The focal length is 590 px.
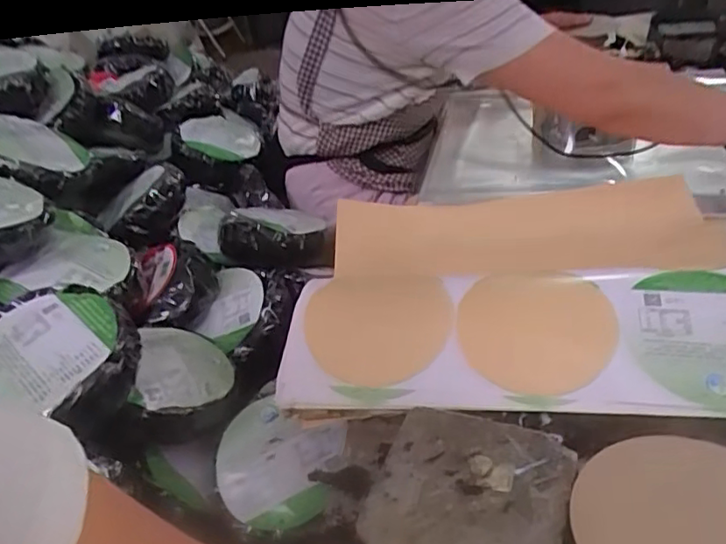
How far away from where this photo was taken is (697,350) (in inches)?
20.69

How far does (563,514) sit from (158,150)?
0.986 metres

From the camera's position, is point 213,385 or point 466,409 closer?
point 466,409

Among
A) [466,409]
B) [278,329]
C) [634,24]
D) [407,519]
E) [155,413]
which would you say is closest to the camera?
[407,519]

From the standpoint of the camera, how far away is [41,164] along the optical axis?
862 millimetres

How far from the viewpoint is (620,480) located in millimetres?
387

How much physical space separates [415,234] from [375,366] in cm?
25.9

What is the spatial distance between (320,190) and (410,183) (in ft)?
0.534

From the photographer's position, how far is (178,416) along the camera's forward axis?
643 mm

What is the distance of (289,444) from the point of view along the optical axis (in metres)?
0.655

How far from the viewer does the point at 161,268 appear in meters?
0.811

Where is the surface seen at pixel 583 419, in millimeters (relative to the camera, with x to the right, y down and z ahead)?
(199, 133, 521)

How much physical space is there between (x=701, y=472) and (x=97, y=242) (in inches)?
28.49

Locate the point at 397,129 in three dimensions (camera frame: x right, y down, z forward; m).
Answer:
(0.054, -0.224, 0.923)

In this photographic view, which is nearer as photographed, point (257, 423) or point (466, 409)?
point (466, 409)

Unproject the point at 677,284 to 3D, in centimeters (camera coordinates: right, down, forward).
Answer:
(31.5, 1.3, 57.4)

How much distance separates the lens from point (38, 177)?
0.825 metres

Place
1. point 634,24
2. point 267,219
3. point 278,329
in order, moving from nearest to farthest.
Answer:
point 278,329 → point 267,219 → point 634,24

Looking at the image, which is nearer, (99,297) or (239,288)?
(99,297)

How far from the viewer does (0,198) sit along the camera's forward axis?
0.743 m

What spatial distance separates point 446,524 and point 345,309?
0.926 feet

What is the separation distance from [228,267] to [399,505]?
0.528 meters

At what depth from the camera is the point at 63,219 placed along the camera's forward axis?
2.778 feet
